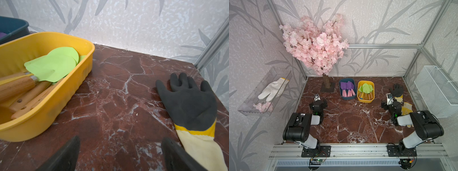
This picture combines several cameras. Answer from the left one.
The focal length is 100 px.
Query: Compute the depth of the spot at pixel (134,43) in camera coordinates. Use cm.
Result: 42.4 cm
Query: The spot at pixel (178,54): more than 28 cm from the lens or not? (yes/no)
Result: Yes
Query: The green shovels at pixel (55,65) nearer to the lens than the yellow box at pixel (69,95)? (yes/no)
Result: No
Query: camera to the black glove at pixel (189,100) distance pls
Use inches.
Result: 8.2 in
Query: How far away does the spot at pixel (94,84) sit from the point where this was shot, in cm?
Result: 25.2 cm
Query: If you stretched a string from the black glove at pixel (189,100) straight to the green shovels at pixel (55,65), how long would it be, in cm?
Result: 32.6 cm
